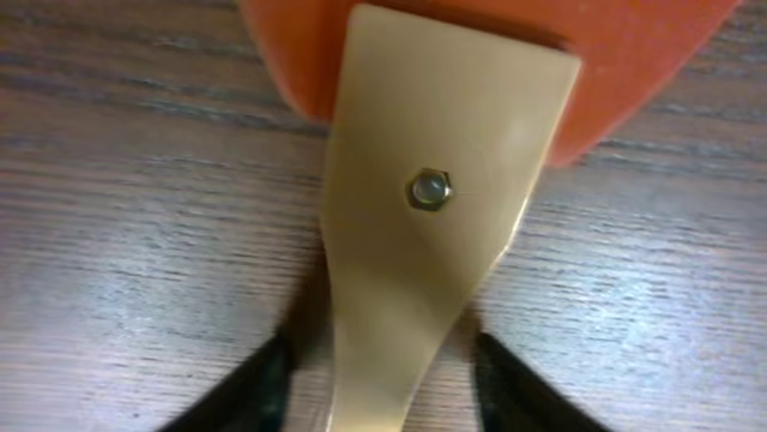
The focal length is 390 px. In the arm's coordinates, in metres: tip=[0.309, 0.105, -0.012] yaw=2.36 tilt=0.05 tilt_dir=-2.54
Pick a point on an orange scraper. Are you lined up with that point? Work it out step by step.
Orange scraper: at (467, 90)
Where the gripper would land: (381, 346)
Gap right in the image ~ 0.012 m
Gap up in the image ~ 0.063 m
Image right, in the arm's axes = (cos(yaw), sin(yaw)) = (cos(2.36), sin(2.36)) = (-0.710, 0.704)
Image up, in the arm's axes = (-sin(yaw), cos(yaw)) = (-0.704, -0.710)
Move = gap right * image right + gap up * image up = 0.012 * (-0.710, 0.704) + 0.063 * (-0.704, -0.710) = (-0.053, -0.036) m
Target = tip + move = (0.309, 0.105) + (-0.053, -0.036) = (0.256, 0.069) m
Length of the move = sqrt((-0.053)**2 + (-0.036)**2) = 0.064 m
Lined up (within 0.02 m)? 0.064 >= 0.02, so no
